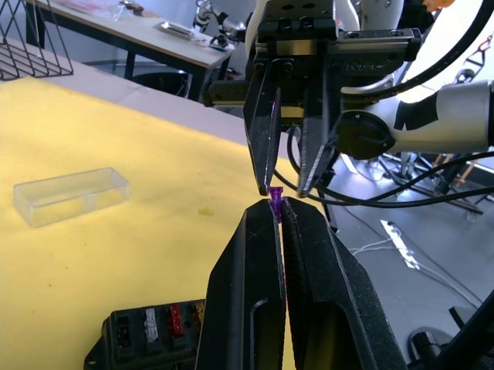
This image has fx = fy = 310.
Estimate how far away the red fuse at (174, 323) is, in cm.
20.1
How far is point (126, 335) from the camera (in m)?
0.18
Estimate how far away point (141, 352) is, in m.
0.17
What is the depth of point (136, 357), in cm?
17.2
